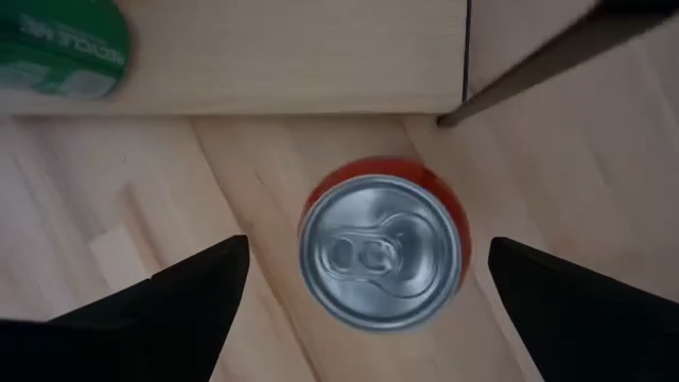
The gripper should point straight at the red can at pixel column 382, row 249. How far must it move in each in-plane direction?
Right 0.002 m and up 0.005 m.

